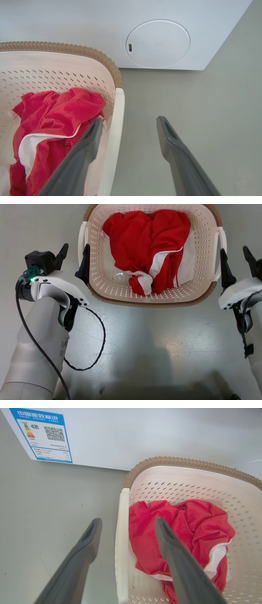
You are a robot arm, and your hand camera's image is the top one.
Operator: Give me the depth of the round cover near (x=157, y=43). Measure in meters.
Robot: It's roughly 0.220 meters from the lens.
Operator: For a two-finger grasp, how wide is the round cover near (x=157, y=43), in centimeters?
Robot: My estimate is 10.4 centimeters.
